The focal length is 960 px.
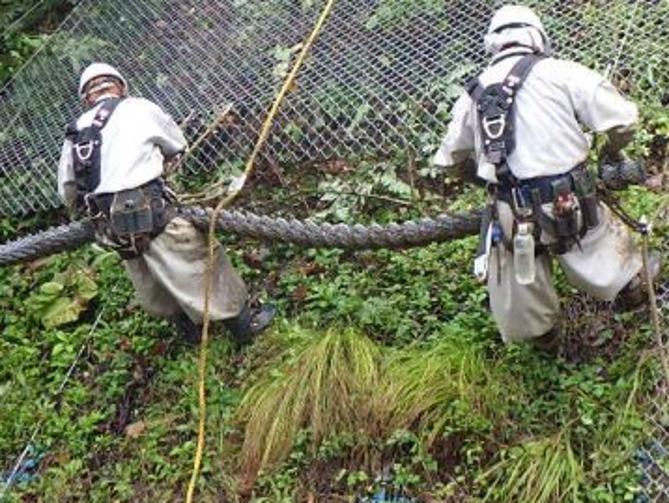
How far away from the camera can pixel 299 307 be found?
16.2 feet

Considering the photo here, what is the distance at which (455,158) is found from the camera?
3.95 meters

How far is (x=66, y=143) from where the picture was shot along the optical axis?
15.5 ft

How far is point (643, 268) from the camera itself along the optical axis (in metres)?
3.96

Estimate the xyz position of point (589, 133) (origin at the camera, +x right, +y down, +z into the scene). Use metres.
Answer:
(1.08, -0.50, 4.02)

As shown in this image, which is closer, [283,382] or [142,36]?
[283,382]

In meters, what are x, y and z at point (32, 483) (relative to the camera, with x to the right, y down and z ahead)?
(-1.42, 1.08, 4.69)

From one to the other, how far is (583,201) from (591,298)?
0.69 meters

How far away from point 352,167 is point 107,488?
6.56ft

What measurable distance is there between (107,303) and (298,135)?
5.00 feet

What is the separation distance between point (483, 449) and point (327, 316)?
113 centimetres

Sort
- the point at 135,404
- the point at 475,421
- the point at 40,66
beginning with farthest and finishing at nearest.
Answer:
the point at 40,66 > the point at 135,404 > the point at 475,421

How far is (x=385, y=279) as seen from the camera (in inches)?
189

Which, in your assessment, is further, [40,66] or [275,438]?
[40,66]

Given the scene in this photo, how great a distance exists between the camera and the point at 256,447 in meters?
4.26

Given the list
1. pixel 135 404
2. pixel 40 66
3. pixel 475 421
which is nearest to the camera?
pixel 475 421

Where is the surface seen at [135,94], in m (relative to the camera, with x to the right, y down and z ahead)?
(-1.12, -0.89, 5.35)

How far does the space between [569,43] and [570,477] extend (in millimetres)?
2033

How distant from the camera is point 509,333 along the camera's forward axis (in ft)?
13.2

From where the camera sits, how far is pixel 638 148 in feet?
14.9

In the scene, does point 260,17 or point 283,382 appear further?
point 260,17

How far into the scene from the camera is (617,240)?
3.89 m

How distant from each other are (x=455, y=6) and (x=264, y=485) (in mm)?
2482
